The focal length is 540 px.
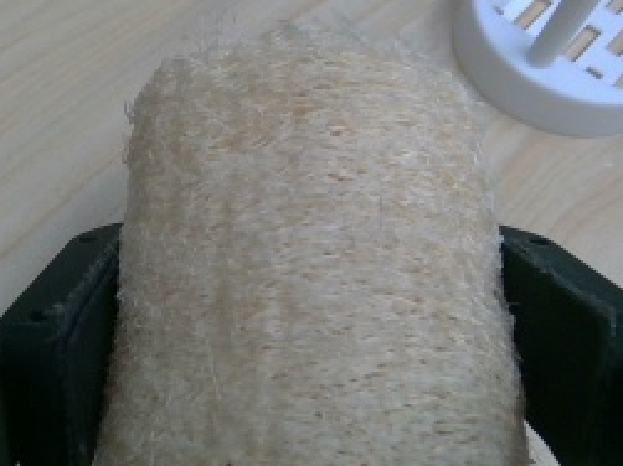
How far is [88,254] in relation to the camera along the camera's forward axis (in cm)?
8.0

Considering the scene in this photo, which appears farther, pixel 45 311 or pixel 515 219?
pixel 515 219

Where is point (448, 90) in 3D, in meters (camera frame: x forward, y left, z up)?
(0.071, -0.017, 0.018)

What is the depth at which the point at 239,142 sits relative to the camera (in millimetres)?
61

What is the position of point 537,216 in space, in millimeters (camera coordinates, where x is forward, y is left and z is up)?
(153, -61, 4)

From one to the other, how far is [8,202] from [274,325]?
4.54 inches

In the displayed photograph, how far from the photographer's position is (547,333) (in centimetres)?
8.2

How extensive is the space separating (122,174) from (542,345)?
0.110 metres

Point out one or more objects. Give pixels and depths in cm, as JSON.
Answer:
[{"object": "loofah", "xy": [309, 288], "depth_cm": 5.5}]

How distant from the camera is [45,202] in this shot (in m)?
0.138

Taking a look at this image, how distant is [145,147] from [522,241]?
6.2 centimetres

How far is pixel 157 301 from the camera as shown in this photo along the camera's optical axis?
5.8 centimetres

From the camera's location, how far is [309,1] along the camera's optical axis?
0.581 feet

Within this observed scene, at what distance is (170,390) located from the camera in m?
0.054

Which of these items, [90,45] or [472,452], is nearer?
[472,452]

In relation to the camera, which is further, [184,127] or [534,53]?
[534,53]

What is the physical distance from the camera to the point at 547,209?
154mm
